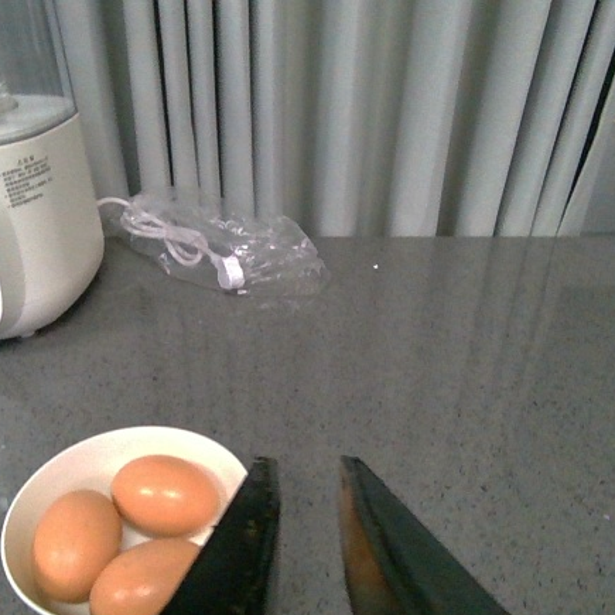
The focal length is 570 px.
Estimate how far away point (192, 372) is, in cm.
44.4
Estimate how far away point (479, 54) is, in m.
0.58
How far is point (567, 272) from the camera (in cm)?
58.5
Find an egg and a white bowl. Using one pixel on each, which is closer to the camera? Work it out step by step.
Egg: pixel (81, 529), depth ≈ 26.5 cm
White bowl: pixel (89, 463), depth ≈ 30.2 cm
Compare the depths: 26.5 < 30.2
Answer: egg
